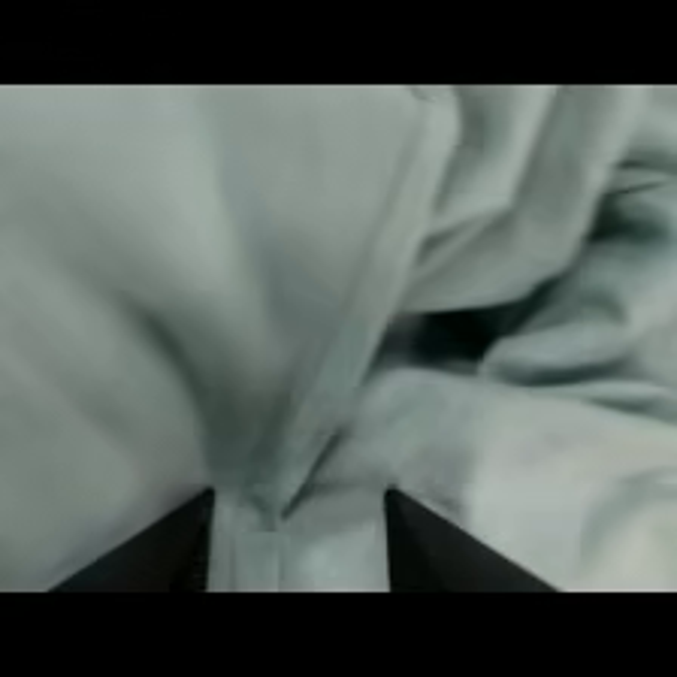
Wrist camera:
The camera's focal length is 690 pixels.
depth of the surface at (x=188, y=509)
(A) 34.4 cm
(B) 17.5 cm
B
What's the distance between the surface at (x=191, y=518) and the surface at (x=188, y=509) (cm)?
0.5 cm
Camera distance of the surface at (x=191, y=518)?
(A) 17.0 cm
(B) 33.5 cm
A
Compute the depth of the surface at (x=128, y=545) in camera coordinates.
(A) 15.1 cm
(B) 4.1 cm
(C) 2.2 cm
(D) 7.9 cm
A
